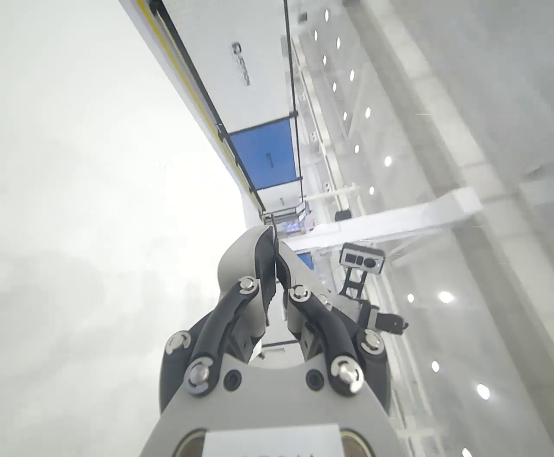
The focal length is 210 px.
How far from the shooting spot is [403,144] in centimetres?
348.6

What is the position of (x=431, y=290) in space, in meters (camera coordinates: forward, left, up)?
(3.492, -2.848, -0.886)

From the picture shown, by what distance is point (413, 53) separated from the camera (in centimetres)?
317.0

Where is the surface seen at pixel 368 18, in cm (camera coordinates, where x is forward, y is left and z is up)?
(381.5, -191.1, 450.9)

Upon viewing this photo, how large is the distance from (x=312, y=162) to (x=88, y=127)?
5278mm

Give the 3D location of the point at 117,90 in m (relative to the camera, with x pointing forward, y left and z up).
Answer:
(0.242, 0.198, 0.191)

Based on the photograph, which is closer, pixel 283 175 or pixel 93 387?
pixel 93 387

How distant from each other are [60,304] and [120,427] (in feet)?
0.398

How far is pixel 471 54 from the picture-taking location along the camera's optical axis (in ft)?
8.041

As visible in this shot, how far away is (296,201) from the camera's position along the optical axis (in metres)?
4.371

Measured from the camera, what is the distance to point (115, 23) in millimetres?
254

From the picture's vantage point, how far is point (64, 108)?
174 millimetres

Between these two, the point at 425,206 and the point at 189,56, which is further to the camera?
the point at 425,206

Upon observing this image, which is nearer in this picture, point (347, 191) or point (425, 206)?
point (425, 206)

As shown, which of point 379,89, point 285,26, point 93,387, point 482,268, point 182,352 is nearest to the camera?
point 182,352

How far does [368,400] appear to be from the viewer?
52 mm

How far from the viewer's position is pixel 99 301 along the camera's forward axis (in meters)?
0.175

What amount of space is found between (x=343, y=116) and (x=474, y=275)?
4386 millimetres

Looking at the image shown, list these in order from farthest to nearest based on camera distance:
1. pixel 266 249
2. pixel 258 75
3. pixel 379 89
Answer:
pixel 379 89, pixel 258 75, pixel 266 249

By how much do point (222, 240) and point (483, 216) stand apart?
3.710 meters

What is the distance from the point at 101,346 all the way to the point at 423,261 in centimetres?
455.2

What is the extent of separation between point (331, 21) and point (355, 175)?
3.734m

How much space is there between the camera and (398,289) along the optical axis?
4318 millimetres
